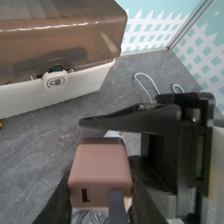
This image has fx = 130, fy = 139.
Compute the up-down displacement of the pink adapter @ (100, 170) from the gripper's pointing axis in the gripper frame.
Up by 1.9 cm.
